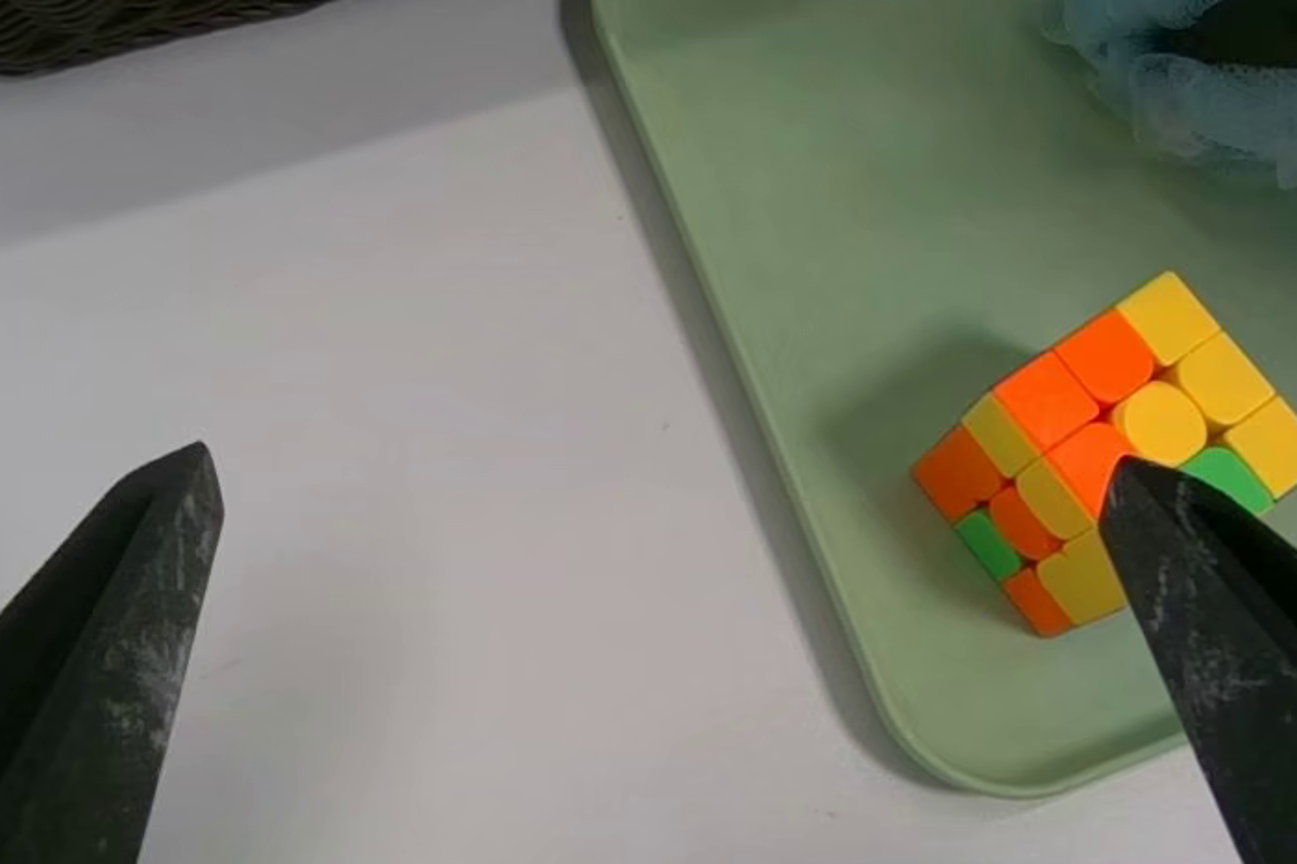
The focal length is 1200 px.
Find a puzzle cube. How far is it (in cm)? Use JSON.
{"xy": [1146, 389], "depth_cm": 25.9}
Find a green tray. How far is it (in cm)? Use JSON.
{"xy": [924, 204], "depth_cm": 33.3}
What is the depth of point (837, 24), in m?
0.348
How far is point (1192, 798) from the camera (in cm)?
29.2
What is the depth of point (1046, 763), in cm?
29.1
